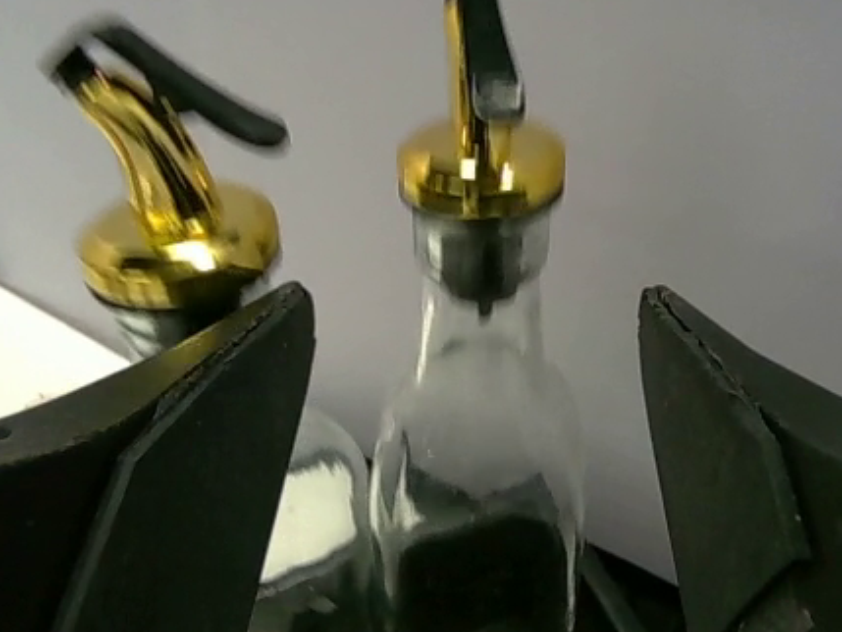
### Quick sanity check: is the gold-topped bottle at pixel <477, 505> closer than 16 cm to the end effector tips? Answer yes or no.
Yes

